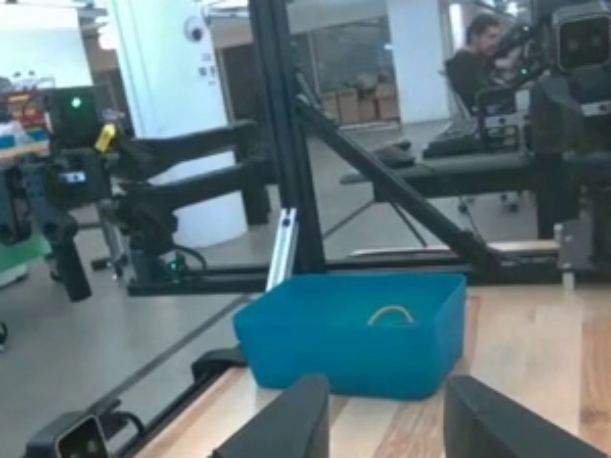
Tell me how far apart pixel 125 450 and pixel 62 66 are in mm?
4855

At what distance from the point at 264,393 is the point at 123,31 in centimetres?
338.6

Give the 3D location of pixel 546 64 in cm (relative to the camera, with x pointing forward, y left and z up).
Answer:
(61.1, -21.9, 14.9)

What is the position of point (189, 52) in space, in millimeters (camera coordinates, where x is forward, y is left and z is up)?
(3687, 623, 942)

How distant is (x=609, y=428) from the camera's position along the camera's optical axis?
434 millimetres

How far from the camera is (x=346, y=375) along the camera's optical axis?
53.2 centimetres

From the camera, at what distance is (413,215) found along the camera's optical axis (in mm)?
771

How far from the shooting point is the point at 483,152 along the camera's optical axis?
1.321 m

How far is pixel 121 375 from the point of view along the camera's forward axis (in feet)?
9.247

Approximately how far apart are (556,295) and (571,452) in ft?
2.174

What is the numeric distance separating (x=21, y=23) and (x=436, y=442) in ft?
16.397

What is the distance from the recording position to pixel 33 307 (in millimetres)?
4024

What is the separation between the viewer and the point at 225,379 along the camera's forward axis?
615 mm

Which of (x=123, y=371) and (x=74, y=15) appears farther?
(x=74, y=15)

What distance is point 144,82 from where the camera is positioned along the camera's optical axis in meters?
3.661

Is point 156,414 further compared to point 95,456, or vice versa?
point 156,414

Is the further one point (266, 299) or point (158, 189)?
point (158, 189)
